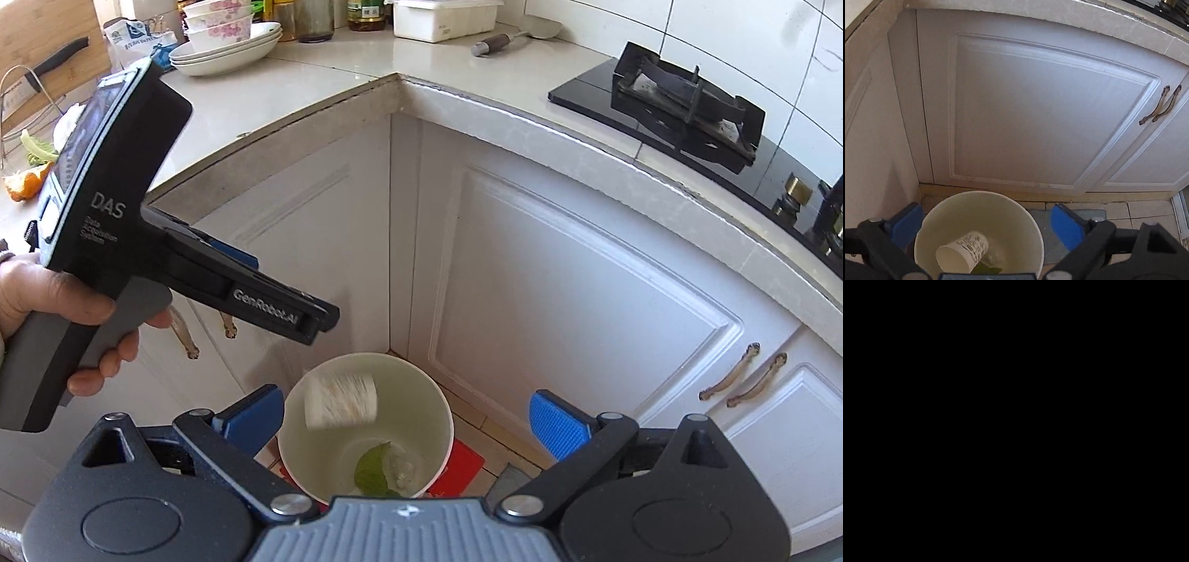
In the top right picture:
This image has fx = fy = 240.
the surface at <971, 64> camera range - 18 inches
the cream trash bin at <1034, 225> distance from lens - 18 inches
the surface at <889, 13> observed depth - 9 inches
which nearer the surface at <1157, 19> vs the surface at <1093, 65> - The surface at <1157, 19>
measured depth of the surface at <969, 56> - 17 inches
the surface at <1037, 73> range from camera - 19 inches
